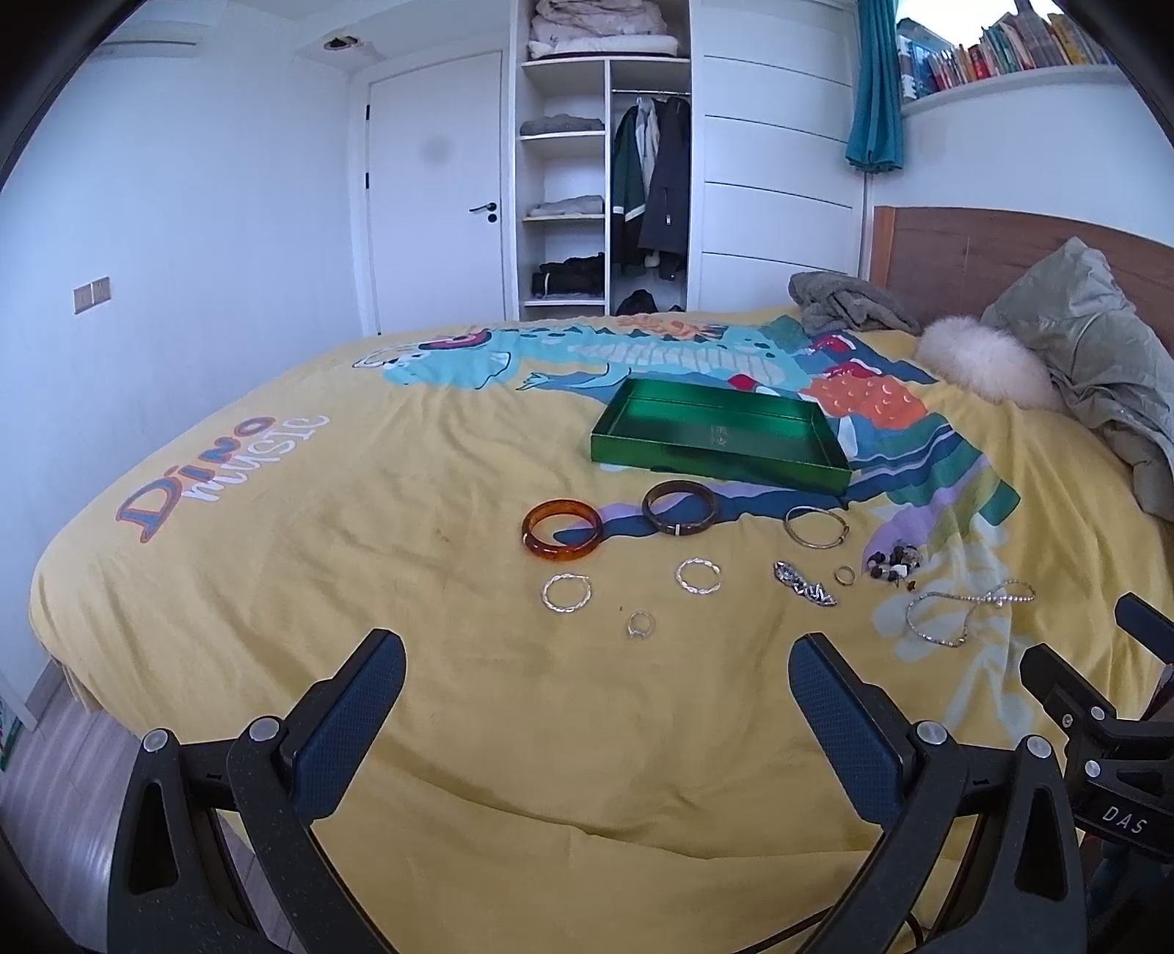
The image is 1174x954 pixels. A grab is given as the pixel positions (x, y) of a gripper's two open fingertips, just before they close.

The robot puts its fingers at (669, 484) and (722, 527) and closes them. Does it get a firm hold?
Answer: Yes

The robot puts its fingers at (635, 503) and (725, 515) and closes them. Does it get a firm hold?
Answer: Yes

